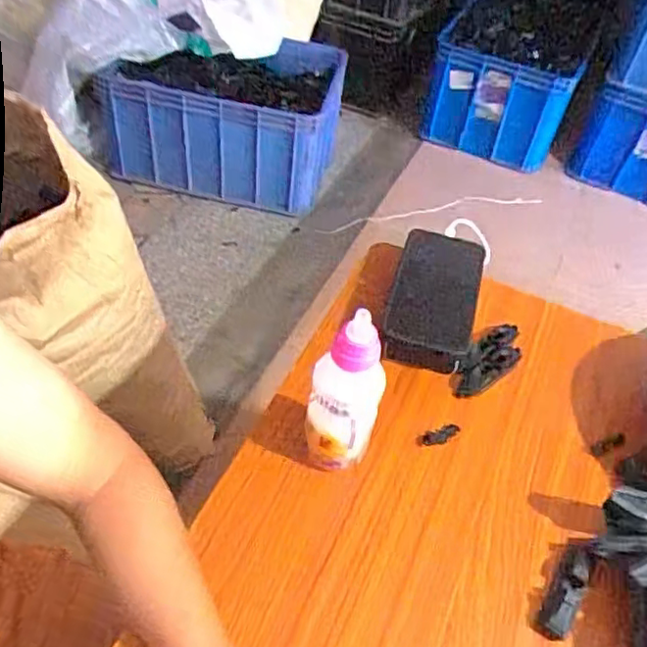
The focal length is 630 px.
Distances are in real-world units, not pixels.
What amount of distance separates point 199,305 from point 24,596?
3.321 ft

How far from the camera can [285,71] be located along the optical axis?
1.882 meters

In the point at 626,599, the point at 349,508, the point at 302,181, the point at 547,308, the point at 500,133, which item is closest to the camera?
the point at 626,599

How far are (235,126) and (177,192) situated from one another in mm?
284

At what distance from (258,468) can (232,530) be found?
5.4cm

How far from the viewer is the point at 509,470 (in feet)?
1.747

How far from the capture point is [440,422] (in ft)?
1.813

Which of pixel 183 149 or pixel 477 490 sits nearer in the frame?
pixel 477 490

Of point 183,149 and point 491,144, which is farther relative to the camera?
point 491,144

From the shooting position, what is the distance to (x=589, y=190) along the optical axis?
6.456 feet

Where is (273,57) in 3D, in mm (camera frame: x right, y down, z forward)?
(-148, -794, 1889)

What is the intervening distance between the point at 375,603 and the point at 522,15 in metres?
2.004

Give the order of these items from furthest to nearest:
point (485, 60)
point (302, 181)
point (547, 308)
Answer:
point (485, 60) → point (302, 181) → point (547, 308)

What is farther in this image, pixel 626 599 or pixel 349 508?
pixel 349 508

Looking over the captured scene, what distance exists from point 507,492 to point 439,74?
196.9cm

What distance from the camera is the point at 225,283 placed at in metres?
1.621

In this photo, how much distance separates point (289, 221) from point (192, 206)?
274 millimetres

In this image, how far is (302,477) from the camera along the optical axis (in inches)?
19.95

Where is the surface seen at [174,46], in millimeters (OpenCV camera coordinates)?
(-386, -719, 1645)

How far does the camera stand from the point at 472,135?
235.2 centimetres

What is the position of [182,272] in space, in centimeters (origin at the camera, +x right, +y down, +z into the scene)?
(-35.2, -12.9, 158.3)

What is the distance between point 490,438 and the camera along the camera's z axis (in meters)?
0.550

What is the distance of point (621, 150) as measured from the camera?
7.065 feet
